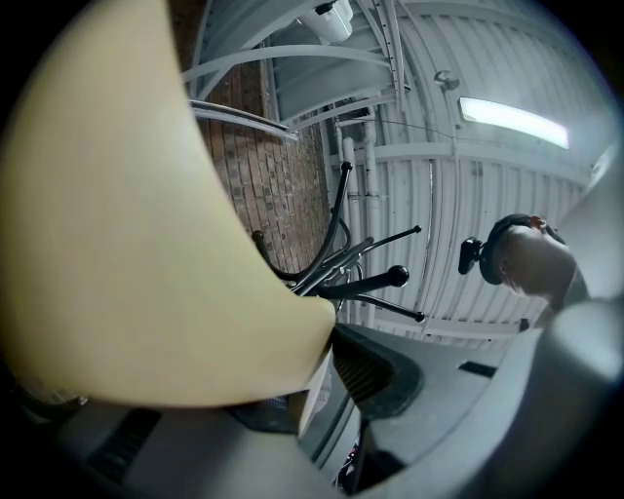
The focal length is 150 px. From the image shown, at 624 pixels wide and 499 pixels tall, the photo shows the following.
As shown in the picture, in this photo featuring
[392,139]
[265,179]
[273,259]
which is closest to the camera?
[265,179]

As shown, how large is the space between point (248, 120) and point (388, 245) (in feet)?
5.467

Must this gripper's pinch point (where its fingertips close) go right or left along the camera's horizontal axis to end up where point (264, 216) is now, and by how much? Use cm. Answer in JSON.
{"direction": "left", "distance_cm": 26.6}

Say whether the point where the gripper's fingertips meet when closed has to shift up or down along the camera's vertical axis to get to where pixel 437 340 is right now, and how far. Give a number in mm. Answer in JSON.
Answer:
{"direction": "down", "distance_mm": 1247}

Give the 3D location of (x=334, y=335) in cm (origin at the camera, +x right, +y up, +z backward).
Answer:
(1.4, -5.8, -9.3)

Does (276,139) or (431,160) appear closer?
(276,139)

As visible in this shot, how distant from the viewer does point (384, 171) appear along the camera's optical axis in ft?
4.334

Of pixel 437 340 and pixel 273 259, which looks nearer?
pixel 273 259

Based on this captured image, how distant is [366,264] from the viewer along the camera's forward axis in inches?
56.70

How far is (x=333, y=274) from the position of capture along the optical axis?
245 millimetres

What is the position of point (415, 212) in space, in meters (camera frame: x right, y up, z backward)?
(1.051, 0.403, -1.321)

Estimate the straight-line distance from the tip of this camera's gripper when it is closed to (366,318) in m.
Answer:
1.854

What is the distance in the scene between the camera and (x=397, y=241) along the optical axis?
152.2 centimetres

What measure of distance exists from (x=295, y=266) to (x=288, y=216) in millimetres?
342

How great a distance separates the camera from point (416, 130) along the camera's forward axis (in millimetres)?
1005

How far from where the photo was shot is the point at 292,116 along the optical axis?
22.80 inches

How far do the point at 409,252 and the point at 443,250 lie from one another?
36.5 centimetres

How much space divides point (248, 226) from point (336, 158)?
1.189 metres

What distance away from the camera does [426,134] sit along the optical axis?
0.982m

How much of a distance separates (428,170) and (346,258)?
153.8 cm

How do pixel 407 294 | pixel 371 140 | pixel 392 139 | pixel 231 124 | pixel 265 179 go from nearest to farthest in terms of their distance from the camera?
1. pixel 231 124
2. pixel 265 179
3. pixel 371 140
4. pixel 392 139
5. pixel 407 294

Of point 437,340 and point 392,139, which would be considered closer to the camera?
point 392,139

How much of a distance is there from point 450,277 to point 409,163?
1326 mm

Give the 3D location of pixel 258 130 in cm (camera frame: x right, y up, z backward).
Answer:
(-29.0, 64.3, -62.0)

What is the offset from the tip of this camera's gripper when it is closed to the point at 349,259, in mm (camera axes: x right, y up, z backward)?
(69, 36, -205)

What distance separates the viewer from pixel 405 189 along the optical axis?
129.3 cm

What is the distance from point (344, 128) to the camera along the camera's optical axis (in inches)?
45.05
